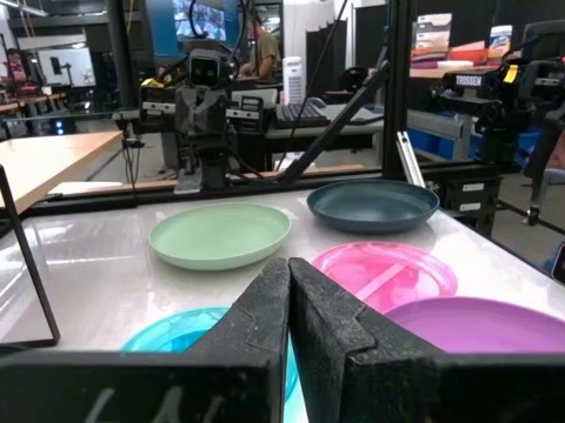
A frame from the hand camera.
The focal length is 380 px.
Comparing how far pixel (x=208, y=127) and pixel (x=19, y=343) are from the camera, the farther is pixel (x=208, y=127).
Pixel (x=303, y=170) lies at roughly 772 mm from the camera.
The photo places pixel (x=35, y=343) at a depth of 349 mm.
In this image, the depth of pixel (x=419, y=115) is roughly 2228 mm.
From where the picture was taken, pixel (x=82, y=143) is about 554 mm away.
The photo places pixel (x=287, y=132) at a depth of 1071 mm.
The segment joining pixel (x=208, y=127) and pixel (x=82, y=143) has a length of 196 mm.
